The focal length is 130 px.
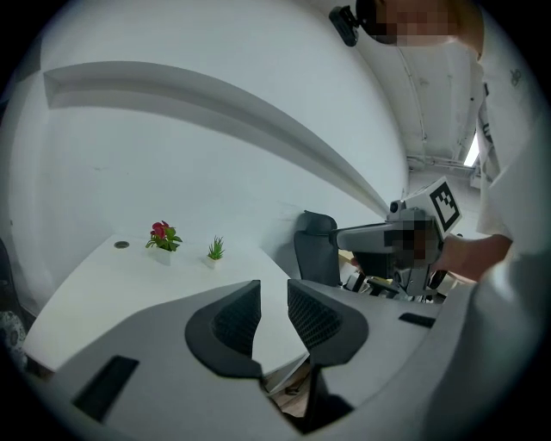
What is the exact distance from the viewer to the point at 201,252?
20.99 inches

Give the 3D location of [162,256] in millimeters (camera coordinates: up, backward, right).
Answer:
(-128, -356, -392)

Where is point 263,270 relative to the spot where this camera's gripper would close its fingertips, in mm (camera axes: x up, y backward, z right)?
(-173, -434, -60)

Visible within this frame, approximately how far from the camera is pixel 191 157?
477 millimetres

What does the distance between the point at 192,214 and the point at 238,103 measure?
0.557 meters

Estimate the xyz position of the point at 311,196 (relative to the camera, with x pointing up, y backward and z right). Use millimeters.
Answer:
(163, -914, 256)

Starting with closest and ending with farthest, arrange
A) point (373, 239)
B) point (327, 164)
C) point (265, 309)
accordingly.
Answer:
1. point (373, 239)
2. point (265, 309)
3. point (327, 164)

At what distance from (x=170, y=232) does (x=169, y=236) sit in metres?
0.014

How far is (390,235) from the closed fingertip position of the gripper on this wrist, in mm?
121

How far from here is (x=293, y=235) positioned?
0.924 meters

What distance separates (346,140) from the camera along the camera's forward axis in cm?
76.1

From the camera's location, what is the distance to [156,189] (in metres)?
0.432

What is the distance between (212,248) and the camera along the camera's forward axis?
0.455 m

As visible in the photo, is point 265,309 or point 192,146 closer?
point 265,309

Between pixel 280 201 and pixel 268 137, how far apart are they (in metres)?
0.376

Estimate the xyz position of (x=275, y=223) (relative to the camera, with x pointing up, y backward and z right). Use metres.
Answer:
(-0.027, -0.811, -0.005)

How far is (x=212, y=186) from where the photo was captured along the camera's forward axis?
562mm

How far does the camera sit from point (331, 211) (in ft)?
3.588

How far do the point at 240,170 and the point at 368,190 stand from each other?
1443mm

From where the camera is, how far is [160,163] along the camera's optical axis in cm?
41.4

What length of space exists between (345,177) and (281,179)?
0.715 m

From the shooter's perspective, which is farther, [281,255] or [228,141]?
[281,255]

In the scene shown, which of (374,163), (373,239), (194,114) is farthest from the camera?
(374,163)

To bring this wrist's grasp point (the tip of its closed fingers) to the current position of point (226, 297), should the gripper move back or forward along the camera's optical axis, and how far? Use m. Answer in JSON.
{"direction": "back", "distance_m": 0.035}

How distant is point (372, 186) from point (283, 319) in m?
1.422

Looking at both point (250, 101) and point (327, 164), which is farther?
point (327, 164)

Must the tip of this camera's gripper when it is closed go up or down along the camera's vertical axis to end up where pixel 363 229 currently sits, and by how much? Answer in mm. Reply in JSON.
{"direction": "up", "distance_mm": 41}
